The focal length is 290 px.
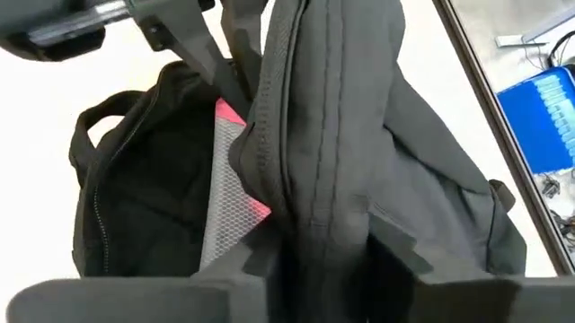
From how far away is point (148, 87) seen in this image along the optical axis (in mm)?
303

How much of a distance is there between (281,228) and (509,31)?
10.206 ft

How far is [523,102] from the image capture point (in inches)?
50.51

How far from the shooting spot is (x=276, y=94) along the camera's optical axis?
3.05 inches

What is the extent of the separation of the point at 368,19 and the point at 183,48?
0.353 feet

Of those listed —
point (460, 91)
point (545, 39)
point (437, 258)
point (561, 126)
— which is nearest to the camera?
point (437, 258)

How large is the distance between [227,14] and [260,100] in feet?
0.35

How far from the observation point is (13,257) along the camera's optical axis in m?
0.23

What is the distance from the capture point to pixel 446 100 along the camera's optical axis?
0.48 metres

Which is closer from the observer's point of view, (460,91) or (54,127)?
(54,127)

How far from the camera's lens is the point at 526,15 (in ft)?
8.24

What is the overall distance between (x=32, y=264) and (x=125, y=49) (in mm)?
216

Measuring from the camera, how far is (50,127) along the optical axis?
261mm

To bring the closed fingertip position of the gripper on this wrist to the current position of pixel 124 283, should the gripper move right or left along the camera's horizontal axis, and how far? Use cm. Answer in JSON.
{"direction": "left", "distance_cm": 3.0}

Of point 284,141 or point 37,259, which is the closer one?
point 284,141

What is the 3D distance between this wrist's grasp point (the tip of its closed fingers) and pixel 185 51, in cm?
11.2

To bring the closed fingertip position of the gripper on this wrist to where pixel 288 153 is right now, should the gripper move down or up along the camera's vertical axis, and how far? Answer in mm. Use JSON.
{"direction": "up", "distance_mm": 21}

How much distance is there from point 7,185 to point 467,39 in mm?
658

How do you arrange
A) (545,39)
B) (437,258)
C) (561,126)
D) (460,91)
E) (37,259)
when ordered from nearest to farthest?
(437,258)
(37,259)
(460,91)
(561,126)
(545,39)

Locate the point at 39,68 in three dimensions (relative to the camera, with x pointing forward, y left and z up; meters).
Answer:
(0.269, 0.233, 0.089)

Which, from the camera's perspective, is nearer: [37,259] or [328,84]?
[328,84]

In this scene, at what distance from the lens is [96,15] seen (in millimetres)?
145

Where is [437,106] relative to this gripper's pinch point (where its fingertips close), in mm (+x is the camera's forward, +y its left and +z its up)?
(355, -227, 111)

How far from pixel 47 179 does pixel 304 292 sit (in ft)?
0.90

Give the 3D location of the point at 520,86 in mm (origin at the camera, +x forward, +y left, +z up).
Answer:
(1280, -1029, 345)

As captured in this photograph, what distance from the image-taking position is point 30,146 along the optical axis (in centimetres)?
25.2

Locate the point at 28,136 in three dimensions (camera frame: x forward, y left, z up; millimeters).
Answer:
(253, 229, 24)
